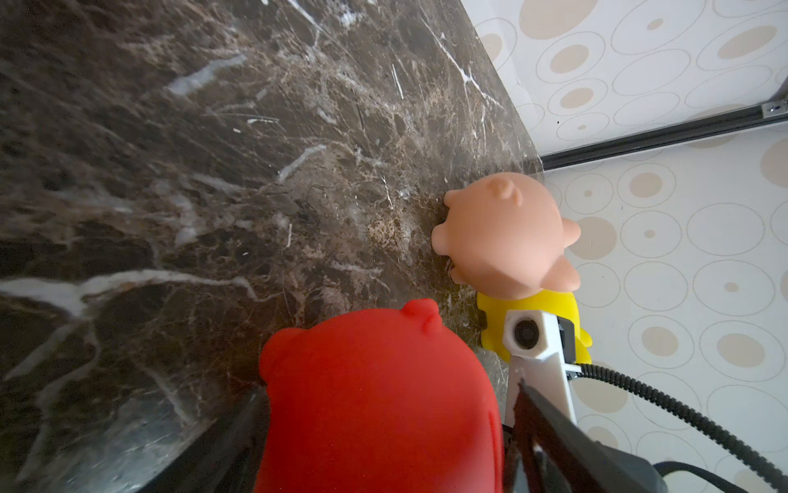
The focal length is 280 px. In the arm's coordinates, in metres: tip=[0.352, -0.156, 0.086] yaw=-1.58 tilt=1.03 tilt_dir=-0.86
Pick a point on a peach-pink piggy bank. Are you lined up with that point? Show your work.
Peach-pink piggy bank: at (505, 235)
Where the gripper would land if lowered straight down: (390, 402)
Error right in the picture ≈ 0.151 m
Error up in the picture ≈ 0.075 m
Picture right, in the arm's axes = (cos(yaw), sin(yaw)) = (cos(-1.58), sin(-1.58)) = (-0.009, -1.000)
Picture up, in the arm's axes = (-sin(yaw), cos(yaw)) = (1.000, -0.009)
Move = error right × picture right + error up × picture up = 0.151 × (-0.009, -1.000) + 0.075 × (1.000, -0.009) = (0.074, -0.152) m
Target = tip + move = (0.352, -0.156) + (0.074, -0.152) = (0.426, -0.308) m
Distance to move = √(0.074² + (-0.152)²) = 0.169 m
Lined up (within 0.02 m)? 0.169 ≥ 0.02, so no
